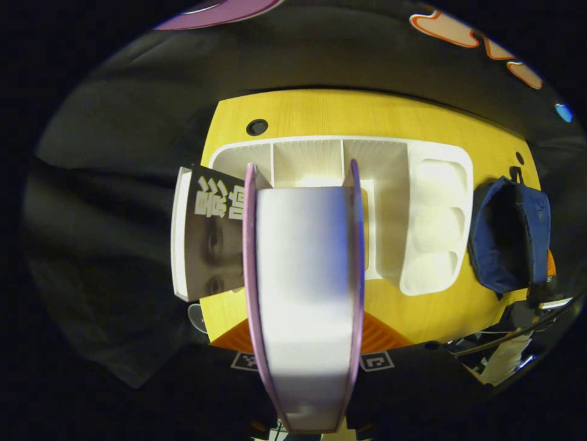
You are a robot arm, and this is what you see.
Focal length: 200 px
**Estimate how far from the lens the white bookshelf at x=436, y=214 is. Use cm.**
20.1 cm

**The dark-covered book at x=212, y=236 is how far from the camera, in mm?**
206 mm

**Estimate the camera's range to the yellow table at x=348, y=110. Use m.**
0.375 m

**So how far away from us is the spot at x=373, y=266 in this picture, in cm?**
37.0 cm

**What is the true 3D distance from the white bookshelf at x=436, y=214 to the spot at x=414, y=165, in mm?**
78 mm

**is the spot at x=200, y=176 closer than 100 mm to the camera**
no

